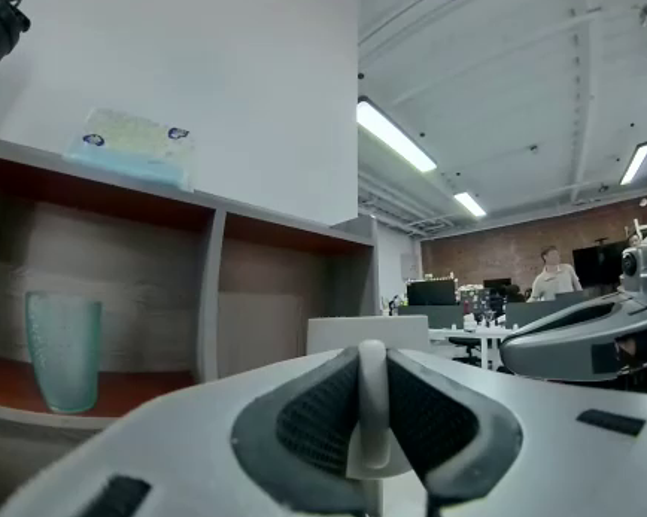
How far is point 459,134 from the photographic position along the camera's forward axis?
6.528 ft

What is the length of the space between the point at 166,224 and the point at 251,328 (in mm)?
202

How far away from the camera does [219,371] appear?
0.328m

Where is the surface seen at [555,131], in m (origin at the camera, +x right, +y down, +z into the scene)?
(2.594, -1.442, 1.487)

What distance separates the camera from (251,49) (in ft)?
1.302

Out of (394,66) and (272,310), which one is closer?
(272,310)

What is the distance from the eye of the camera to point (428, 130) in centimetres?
202.6

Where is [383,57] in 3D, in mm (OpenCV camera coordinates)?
(400, -1560, 1310)

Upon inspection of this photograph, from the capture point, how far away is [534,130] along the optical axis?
62.53 inches

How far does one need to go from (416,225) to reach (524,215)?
7.027ft

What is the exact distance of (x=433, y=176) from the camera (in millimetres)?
2794

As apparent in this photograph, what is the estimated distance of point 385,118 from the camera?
1459 millimetres

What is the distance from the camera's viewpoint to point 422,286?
235.6 centimetres

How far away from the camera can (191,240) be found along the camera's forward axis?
0.326 meters

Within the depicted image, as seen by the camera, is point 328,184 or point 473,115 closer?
point 328,184

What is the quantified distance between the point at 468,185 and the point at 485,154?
827 mm

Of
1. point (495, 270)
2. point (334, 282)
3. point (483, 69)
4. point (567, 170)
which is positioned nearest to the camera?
point (334, 282)

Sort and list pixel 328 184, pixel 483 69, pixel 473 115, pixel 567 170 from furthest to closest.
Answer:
pixel 567 170
pixel 473 115
pixel 483 69
pixel 328 184

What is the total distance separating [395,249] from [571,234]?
3.425 m

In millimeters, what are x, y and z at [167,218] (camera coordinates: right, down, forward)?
(-197, -46, 263)

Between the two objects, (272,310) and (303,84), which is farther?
(303,84)

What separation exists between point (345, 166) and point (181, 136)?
40.8 centimetres

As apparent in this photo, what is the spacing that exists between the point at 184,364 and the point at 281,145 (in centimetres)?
42.3
